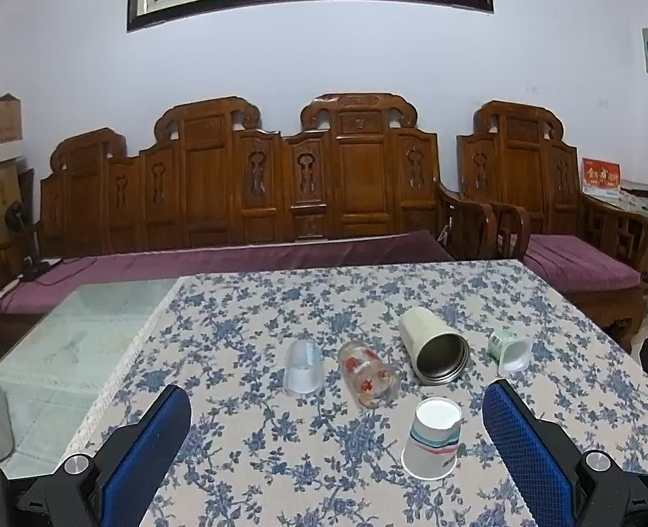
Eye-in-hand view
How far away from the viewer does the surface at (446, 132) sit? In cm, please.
158.8 cm
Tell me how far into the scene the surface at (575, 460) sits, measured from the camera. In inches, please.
2.5 in
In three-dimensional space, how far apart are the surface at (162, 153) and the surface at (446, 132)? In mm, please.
1351 mm
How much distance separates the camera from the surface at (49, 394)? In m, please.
0.511 m
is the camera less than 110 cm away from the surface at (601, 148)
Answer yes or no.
no
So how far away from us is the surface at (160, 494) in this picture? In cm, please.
34.8 cm
